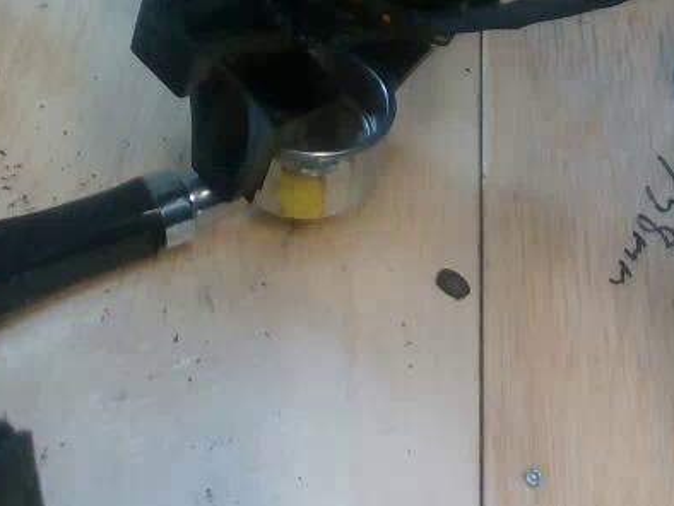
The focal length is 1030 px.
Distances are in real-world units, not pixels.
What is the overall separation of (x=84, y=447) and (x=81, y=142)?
11.5 centimetres

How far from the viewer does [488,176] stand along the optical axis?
39.3 centimetres

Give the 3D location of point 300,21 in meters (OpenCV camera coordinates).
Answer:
(-0.010, -0.064, 0.284)

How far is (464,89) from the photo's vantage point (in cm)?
41.3

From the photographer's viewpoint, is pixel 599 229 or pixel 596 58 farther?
pixel 596 58

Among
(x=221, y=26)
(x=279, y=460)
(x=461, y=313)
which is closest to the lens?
(x=221, y=26)

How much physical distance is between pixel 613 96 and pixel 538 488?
0.563 ft

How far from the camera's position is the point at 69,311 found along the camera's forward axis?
0.343 m

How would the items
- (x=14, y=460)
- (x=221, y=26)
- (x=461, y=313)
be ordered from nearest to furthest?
(x=14, y=460), (x=221, y=26), (x=461, y=313)

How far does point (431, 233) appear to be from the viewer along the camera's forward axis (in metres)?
0.377

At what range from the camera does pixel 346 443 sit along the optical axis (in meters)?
0.332

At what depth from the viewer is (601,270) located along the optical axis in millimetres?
377

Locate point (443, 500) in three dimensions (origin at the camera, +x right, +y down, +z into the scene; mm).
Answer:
(34, 78, 327)

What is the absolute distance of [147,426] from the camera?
0.326 metres

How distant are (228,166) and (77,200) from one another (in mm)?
52

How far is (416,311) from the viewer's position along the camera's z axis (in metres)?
0.359

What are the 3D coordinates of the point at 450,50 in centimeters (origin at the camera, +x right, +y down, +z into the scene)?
(4.7, -8.3, 42.3)

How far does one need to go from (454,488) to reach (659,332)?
98 millimetres

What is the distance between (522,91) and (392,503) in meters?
0.180

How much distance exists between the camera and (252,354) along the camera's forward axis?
343mm

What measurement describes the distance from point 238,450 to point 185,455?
0.054 ft

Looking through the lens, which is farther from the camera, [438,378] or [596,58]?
[596,58]

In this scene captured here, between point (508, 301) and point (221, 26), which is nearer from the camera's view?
point (221, 26)
